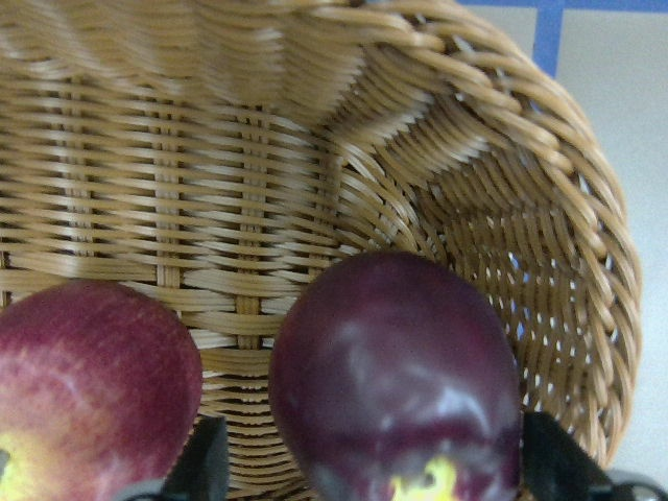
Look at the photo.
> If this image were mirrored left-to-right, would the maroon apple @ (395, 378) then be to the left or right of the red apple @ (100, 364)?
left
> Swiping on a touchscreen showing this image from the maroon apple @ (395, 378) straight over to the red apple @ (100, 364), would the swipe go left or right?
left
